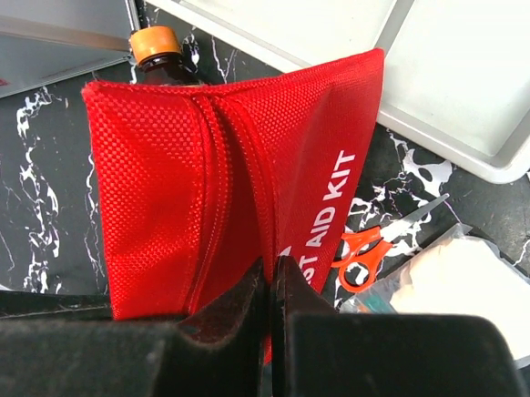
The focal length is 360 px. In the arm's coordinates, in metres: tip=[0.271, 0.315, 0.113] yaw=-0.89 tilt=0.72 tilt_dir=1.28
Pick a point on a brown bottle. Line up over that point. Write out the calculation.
Brown bottle: pixel (155, 45)
Spot straight below the gripper: (299, 240)
Offset right in the image ~ -0.110 m
Offset up in the image ~ 0.097 m
Image right, in the arm's axes = (cos(yaw), sin(yaw)) = (cos(-0.89), sin(-0.89)) = (0.629, -0.777)
Image up, in the arm's axes = (-sin(yaw), cos(yaw)) = (0.777, 0.629)
Move = offset right * image right + offset up * image up = -0.110 * (0.629, -0.777) + 0.097 * (0.777, 0.629) = (0.006, 0.146) m
Target = tip + move = (0.271, 0.315) + (0.006, 0.146) = (0.277, 0.461) m
Length of the move = sqrt(0.006**2 + 0.146**2) = 0.146 m
Lined up before the move (within 0.02 m)? 0.146 >= 0.02, so no
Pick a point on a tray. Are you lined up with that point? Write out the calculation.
Tray: pixel (484, 73)
Spot straight below the gripper: (299, 240)
Offset right in the image ~ 0.072 m
Offset up in the image ~ 0.079 m
Image right, in the arm's axes = (cos(yaw), sin(yaw)) = (cos(-0.89), sin(-0.89)) = (0.629, -0.777)
Image up, in the arm's axes = (-sin(yaw), cos(yaw)) = (0.777, 0.629)
Move = offset right * image right + offset up * image up = 0.072 * (0.629, -0.777) + 0.079 * (0.777, 0.629) = (0.107, -0.006) m
Target = tip + move = (0.271, 0.315) + (0.107, -0.006) = (0.378, 0.309) m
Length of the move = sqrt(0.107**2 + (-0.006)**2) = 0.107 m
Lined up (within 0.02 m)? 0.107 >= 0.02, so no
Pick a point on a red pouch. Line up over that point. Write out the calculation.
Red pouch: pixel (223, 177)
Spot straight below the gripper: (299, 240)
Offset right in the image ~ 0.005 m (measured in the arm's xy plane; from this camera angle, the point appears left of the landing spot)
Offset up in the image ~ 0.042 m
Image right, in the arm's axes = (cos(yaw), sin(yaw)) = (cos(-0.89), sin(-0.89)) = (0.629, -0.777)
Image up, in the arm's axes = (-sin(yaw), cos(yaw)) = (0.777, 0.629)
Move = offset right * image right + offset up * image up = 0.005 * (0.629, -0.777) + 0.042 * (0.777, 0.629) = (0.036, 0.023) m
Target = tip + move = (0.271, 0.315) + (0.036, 0.023) = (0.307, 0.338) m
Length of the move = sqrt(0.036**2 + 0.023**2) = 0.043 m
Lined up before the move (within 0.02 m)? 0.043 >= 0.02, so no
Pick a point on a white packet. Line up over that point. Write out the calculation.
White packet: pixel (460, 275)
Spot straight below the gripper: (299, 240)
Offset right in the image ~ 0.075 m
Offset up in the image ~ -0.028 m
Image right, in the arm's axes = (cos(yaw), sin(yaw)) = (cos(-0.89), sin(-0.89)) = (0.629, -0.777)
Image up, in the arm's axes = (-sin(yaw), cos(yaw)) = (0.777, 0.629)
Move = offset right * image right + offset up * image up = 0.075 * (0.629, -0.777) + (-0.028) * (0.777, 0.629) = (0.025, -0.076) m
Target = tip + move = (0.271, 0.315) + (0.025, -0.076) = (0.296, 0.239) m
Length of the move = sqrt(0.025**2 + (-0.076)**2) = 0.080 m
Lined up before the move (within 0.02 m)? 0.080 >= 0.02, so no
